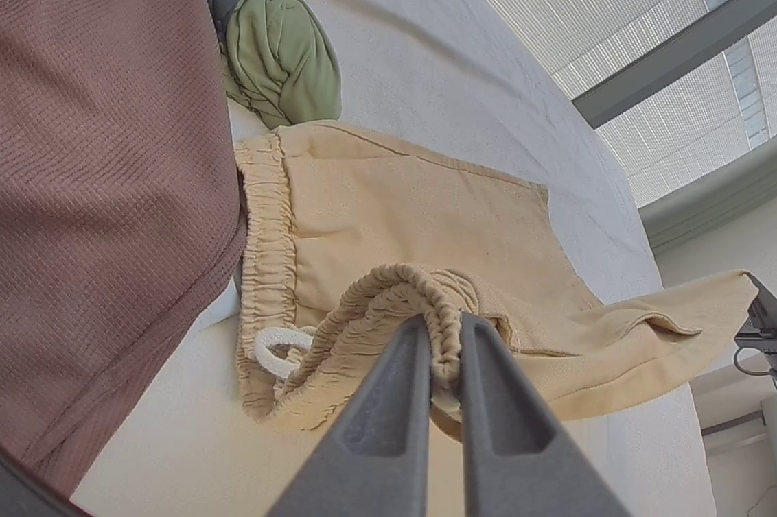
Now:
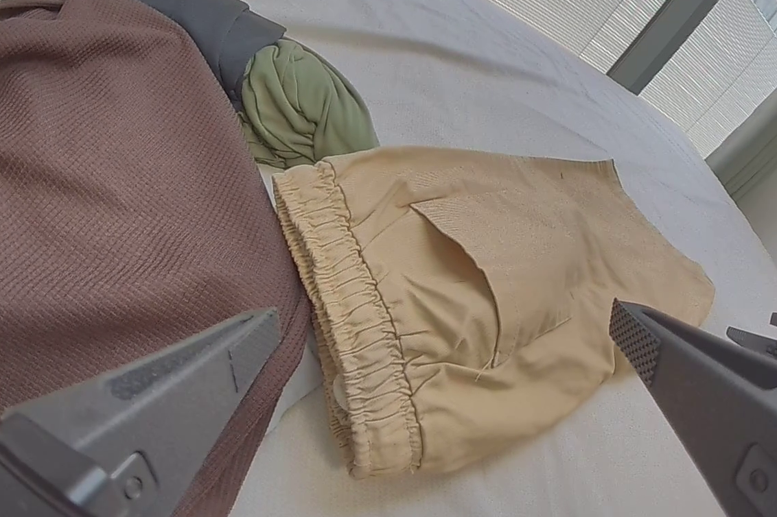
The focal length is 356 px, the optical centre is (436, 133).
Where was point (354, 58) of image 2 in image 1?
[340, 19]
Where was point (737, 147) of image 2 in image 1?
[673, 206]
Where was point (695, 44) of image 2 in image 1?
[664, 99]
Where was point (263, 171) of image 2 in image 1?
[231, 105]
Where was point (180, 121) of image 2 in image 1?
[165, 39]
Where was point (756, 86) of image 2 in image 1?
[708, 154]
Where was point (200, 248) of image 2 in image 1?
[158, 165]
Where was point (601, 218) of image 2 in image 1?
[524, 231]
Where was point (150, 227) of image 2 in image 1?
[117, 135]
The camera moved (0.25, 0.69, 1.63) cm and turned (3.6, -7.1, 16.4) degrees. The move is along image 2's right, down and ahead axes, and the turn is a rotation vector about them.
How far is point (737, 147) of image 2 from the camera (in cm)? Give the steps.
Same point in image 1: (673, 206)
Lens distortion: too large to triangulate
Depth by eye ≈ 142.9 cm
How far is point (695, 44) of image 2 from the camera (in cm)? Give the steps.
Same point in image 1: (664, 99)
Lens distortion: too large to triangulate
Depth by eye ≈ 130.4 cm
